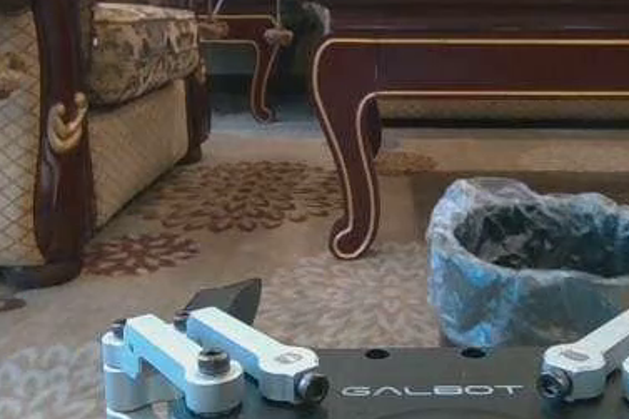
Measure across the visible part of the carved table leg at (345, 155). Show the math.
Physical size ≈ 39.8 cm
Edge pixels: (342, 43), (349, 257)
Apparent size = √((349 - 342)² + (257 - 43)²) = 214 px
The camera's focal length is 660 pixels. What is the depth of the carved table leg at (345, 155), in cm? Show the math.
Depth = focal length · physical size / apparent size = 660 · 39.8 / 214 = 122.7 cm
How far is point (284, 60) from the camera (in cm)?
267.5
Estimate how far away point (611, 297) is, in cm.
51.6
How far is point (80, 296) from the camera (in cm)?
108.2
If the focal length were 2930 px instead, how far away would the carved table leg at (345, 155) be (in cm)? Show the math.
Depth = focal length · physical size / apparent size = 2930 · 39.8 / 214 = 544.9 cm
